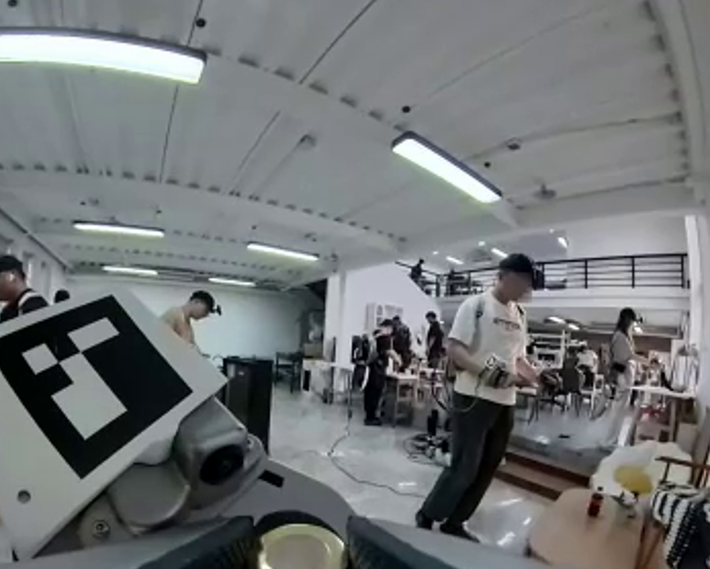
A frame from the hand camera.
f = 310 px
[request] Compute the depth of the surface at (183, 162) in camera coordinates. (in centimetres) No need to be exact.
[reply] 282 cm
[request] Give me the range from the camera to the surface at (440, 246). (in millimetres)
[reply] 4415 mm
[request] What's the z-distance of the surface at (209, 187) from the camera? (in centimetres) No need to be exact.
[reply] 337 cm
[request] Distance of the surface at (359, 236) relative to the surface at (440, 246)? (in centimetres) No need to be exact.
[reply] 118 cm
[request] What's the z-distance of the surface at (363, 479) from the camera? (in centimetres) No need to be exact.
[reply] 238 cm
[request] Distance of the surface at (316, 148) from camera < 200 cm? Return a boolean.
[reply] false
